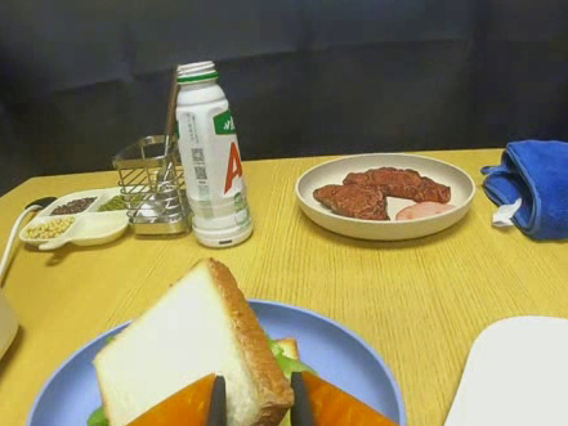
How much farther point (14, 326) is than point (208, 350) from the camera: 13.3 cm.
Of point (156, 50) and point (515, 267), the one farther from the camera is point (156, 50).
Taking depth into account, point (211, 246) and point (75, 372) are 24.2 cm apart.
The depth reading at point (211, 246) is 44.8 cm.
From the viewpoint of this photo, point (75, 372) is 22.2 cm away.
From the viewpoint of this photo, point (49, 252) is 44.9 cm away.
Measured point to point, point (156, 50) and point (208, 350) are 72.2 cm apart.
